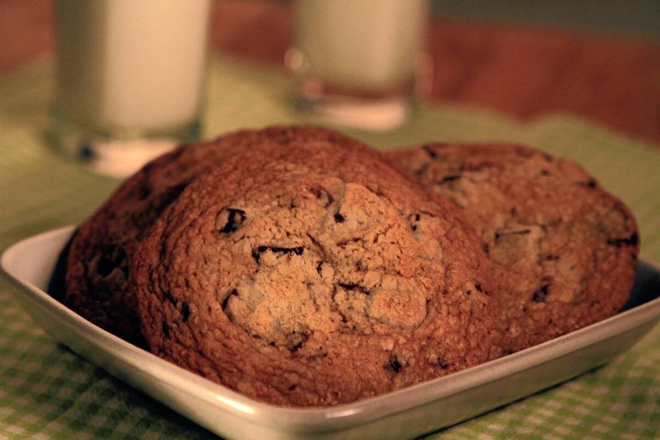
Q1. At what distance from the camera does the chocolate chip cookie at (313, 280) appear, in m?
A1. 0.366 m.

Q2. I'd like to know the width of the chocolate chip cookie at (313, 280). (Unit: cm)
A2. 9.1 cm.

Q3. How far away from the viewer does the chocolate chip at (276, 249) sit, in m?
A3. 0.368 m.

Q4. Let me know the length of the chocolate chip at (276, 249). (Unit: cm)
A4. 1.3 cm.

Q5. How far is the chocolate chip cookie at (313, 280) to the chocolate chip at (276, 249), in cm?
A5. 1.3 cm.

